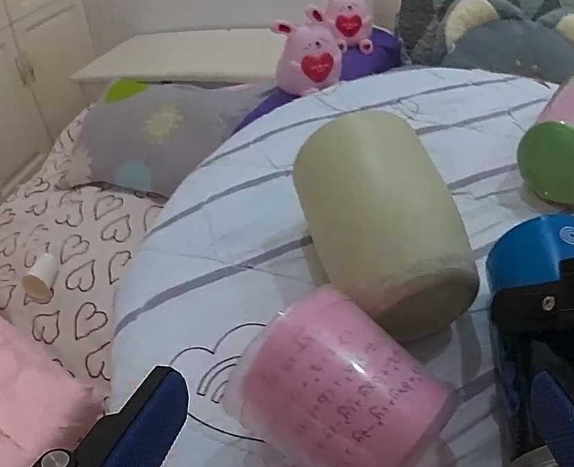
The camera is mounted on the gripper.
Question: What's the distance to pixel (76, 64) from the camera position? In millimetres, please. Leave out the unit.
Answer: 1634

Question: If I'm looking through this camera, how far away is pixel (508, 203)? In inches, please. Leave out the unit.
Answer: 10

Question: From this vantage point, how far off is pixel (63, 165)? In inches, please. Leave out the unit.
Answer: 46

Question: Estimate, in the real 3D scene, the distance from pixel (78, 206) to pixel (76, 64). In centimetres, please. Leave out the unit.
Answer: 98

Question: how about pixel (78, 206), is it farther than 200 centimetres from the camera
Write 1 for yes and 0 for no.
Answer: 0

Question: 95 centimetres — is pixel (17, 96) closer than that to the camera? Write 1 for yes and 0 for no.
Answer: 0

